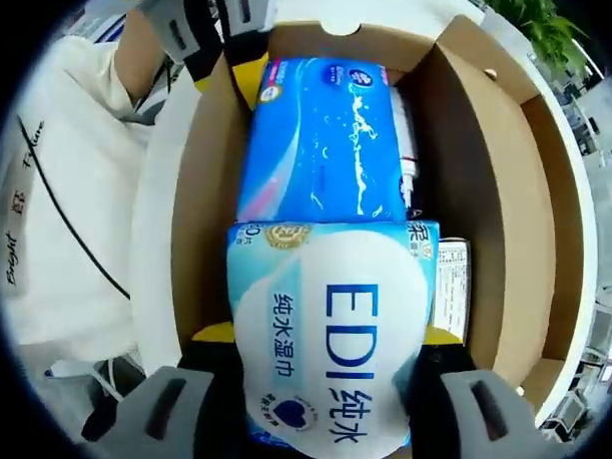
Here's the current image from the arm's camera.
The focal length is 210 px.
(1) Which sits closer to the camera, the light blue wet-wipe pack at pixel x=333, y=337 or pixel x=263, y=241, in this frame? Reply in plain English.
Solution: The light blue wet-wipe pack at pixel x=333, y=337, it seems.
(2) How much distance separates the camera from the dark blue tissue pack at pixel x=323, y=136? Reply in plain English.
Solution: Roughly 0.11 m.
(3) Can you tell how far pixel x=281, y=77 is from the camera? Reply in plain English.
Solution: About 0.12 m.
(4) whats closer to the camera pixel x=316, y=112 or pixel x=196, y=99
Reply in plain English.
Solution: I'd say pixel x=316, y=112.
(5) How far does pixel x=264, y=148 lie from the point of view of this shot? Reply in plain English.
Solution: 0.11 m, roughly.
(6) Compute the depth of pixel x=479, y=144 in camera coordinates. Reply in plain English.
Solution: 0.08 m or so.
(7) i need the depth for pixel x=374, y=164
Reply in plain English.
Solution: Roughly 0.11 m from the viewpoint.
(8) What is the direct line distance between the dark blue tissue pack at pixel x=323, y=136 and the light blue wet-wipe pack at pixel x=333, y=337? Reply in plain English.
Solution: 0.10 m or so.
